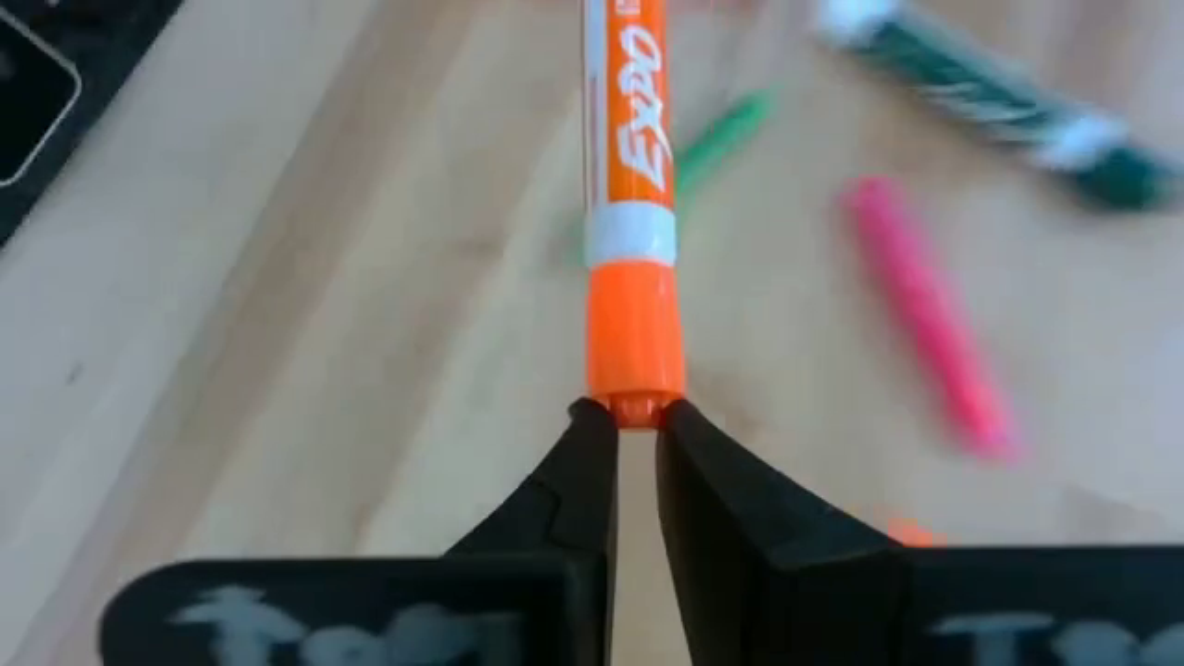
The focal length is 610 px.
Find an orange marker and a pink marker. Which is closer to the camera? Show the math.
Orange marker: pixel (631, 246), depth: about 10.0 cm
Pink marker: pixel (894, 248), depth: about 18.0 cm
Comparison: 10.0 < 18.0
Answer: orange marker
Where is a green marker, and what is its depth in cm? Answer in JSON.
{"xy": [1070, 139], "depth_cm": 18.0}
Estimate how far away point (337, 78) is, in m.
0.20
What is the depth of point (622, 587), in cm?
15.5
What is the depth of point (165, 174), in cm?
18.5
